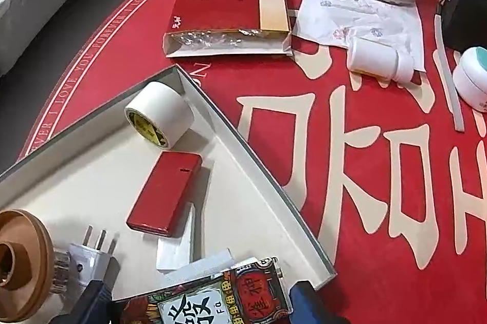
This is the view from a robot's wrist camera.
If you had to point to where the white roll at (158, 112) is, would you point right or left of centre? -> left
Would the white roll sit on the left once the photo is rotated through 180 degrees? -> no
